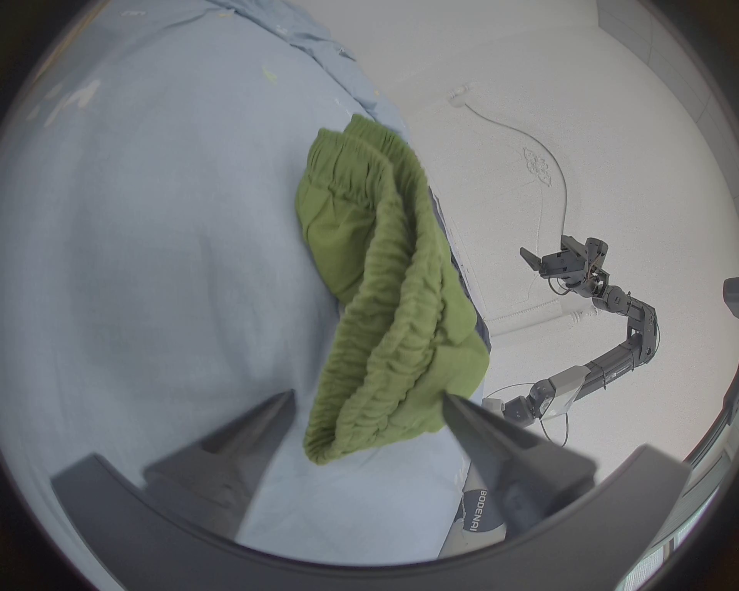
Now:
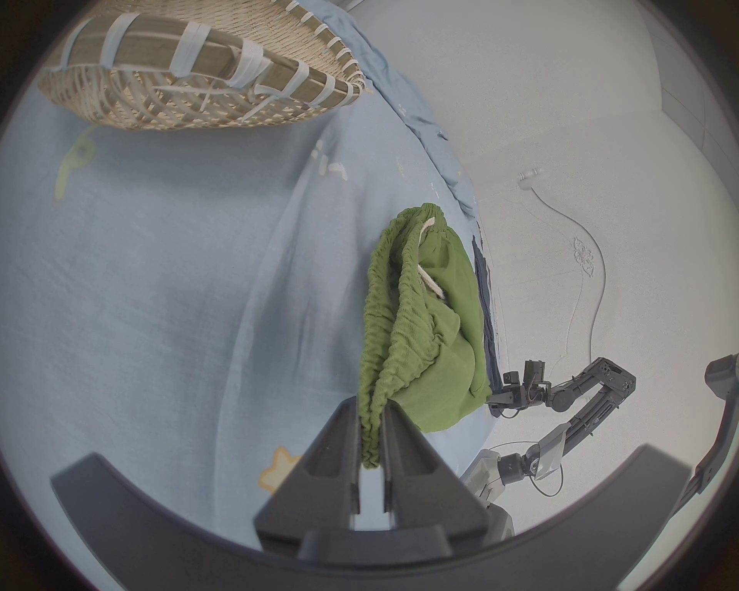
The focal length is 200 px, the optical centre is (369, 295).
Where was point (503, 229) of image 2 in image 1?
[443, 152]
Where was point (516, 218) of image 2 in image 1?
[454, 138]
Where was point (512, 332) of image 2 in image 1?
[478, 260]
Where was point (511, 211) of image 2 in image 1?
[447, 131]
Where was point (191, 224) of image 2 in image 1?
out of view
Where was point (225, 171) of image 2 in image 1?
out of view
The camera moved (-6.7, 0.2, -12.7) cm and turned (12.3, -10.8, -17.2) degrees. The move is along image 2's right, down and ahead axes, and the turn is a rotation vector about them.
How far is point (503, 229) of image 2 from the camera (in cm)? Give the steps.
Same point in image 1: (443, 152)
Lens distortion: too large to triangulate
Depth ≈ 105.8 cm
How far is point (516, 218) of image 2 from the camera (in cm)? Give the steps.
Same point in image 1: (454, 138)
Lens distortion: too large to triangulate
Depth ≈ 101.4 cm
